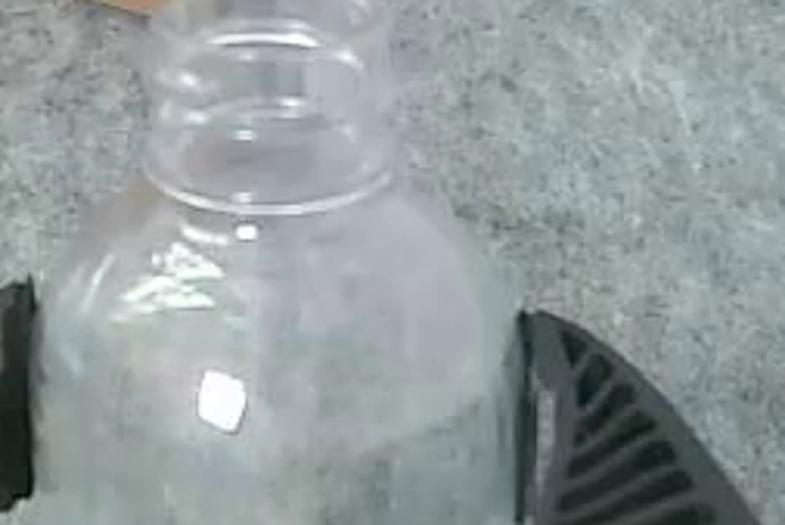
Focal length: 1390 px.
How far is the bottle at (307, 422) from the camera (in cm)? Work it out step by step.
True span ≈ 4.6 cm
Edges: (38, 422), (516, 422)
Span in pixels = 516 − 38 = 478 px
Depth = focal length × true span / span in pixels = 1390 × 4.6 / 478 = 13.4 cm
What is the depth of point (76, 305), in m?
0.14
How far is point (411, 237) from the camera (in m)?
0.14
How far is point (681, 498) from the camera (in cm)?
10.5
